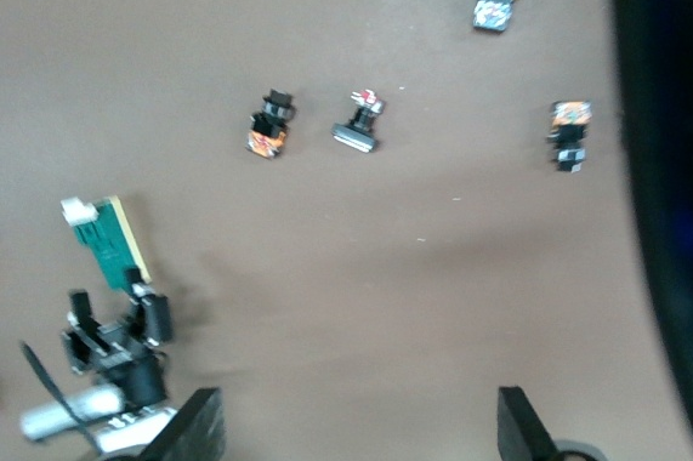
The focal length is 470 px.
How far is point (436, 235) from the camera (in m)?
0.584
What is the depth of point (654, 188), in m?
0.137
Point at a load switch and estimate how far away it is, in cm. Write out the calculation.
Pixel: (111, 242)
Edges: (89, 203), (132, 289)
Apparent span = √((132 - 89)² + (289 - 203)²) = 96 px
True span ≈ 12.1 cm
Distance = focal length × true span / apparent span = 470 × 12.1 / 96 = 59.2 cm
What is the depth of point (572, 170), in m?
0.528
